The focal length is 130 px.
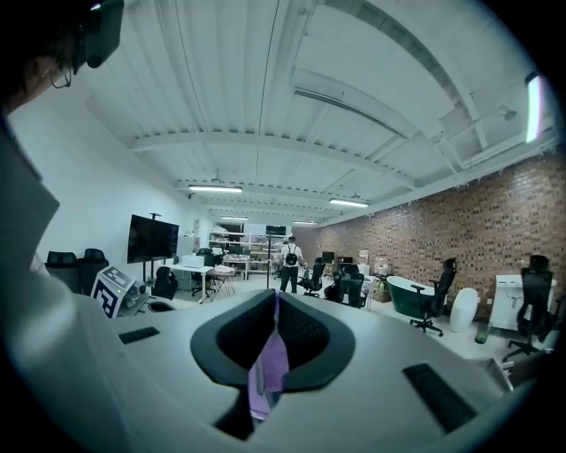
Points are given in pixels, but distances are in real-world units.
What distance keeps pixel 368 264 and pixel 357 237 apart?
0.968 meters

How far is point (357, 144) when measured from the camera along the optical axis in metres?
1.689

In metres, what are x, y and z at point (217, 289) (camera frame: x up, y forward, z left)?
(-1.890, 3.433, 1.767)

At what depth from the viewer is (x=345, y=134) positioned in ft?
5.093

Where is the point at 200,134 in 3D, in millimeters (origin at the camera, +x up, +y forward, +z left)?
(1254, 1516, 1098)

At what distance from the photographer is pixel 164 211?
104.33 inches

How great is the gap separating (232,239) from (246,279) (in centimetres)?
159.8

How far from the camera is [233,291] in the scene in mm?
3493

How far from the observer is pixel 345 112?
3.941 ft

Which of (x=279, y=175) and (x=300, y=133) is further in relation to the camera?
(x=279, y=175)

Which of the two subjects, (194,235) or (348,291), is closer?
(348,291)

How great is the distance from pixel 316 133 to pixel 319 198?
2.176 meters

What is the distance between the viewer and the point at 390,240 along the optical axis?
9.587 ft

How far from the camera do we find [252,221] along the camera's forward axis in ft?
15.944

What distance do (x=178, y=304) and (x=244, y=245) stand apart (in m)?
3.050

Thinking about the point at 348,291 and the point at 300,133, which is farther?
the point at 348,291

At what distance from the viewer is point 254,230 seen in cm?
496.2

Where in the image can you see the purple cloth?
[267,371]
